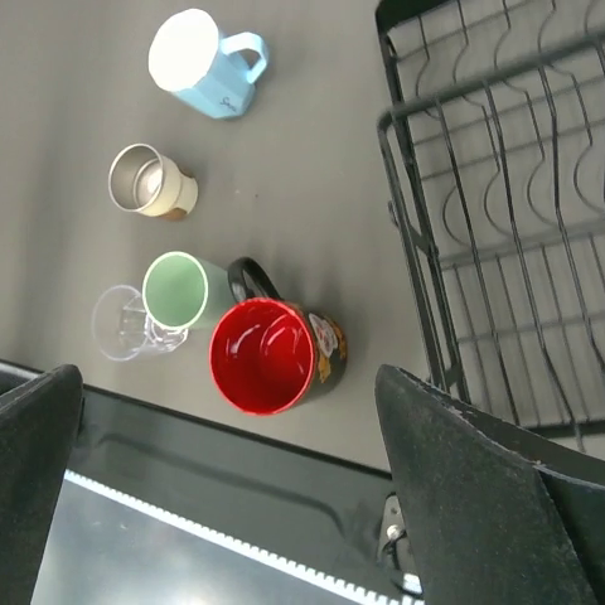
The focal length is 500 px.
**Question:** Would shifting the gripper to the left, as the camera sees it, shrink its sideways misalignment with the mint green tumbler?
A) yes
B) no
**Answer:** A

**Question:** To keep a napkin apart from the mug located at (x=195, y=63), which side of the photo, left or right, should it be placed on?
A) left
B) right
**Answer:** B

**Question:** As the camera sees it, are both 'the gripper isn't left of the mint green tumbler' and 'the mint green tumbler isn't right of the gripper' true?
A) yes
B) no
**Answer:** A

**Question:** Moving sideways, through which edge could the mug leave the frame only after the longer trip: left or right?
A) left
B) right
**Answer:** B

